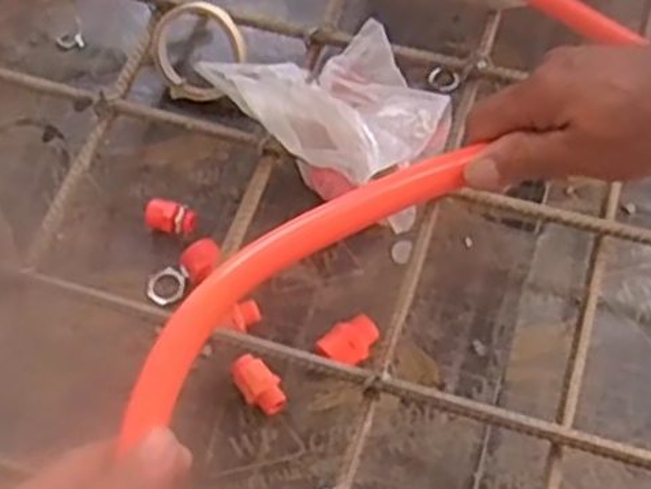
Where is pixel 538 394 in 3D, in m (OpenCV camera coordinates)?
(0.171, 0.120, 0.733)

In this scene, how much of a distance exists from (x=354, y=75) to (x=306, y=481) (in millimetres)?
349

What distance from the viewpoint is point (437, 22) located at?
0.927 meters

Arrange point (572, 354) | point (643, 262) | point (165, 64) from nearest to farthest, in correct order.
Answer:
point (572, 354), point (643, 262), point (165, 64)

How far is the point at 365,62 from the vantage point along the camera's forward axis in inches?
32.41

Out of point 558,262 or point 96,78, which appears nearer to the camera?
point 558,262

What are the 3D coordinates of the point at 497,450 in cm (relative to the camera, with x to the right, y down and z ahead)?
(13.8, 16.5, 73.0)

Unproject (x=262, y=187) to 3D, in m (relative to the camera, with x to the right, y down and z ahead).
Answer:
(-0.054, -0.049, 0.792)

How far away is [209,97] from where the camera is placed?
887mm

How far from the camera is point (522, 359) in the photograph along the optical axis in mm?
757

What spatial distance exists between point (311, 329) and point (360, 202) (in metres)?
0.309

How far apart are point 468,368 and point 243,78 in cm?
31.6

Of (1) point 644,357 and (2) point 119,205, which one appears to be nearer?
(1) point 644,357

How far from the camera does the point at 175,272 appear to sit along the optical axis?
2.664 feet

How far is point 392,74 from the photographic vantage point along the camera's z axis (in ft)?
2.694

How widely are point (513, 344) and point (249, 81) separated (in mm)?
322

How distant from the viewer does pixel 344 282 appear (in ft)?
2.615

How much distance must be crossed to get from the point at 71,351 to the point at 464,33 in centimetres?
48.6

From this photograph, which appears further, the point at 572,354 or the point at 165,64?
the point at 165,64

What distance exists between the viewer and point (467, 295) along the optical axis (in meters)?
0.786

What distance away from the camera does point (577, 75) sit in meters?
0.448

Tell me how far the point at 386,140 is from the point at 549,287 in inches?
7.59

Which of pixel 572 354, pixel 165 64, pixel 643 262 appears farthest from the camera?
pixel 165 64
